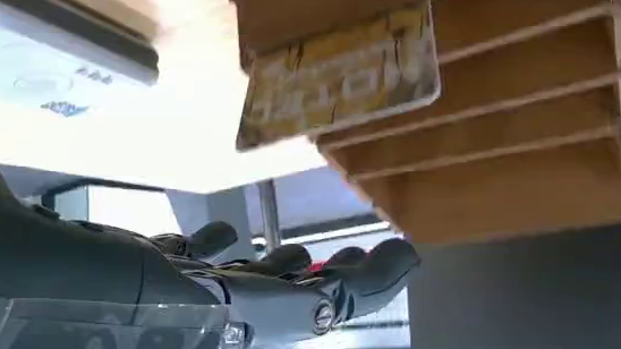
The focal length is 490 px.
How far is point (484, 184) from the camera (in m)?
0.235
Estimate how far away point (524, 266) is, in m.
0.284
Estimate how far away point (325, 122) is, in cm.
11.9
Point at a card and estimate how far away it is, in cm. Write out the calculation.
Location: (338, 76)
Edge pixels: (244, 107), (435, 50)
Size in pixels = √((435 - 244)² + (107 - 50)²) = 199 px
Real size ≈ 5.4 cm
Distance from the camera = focal length · real size / size in pixels = 490 · 5.4 / 199 = 13.3 cm
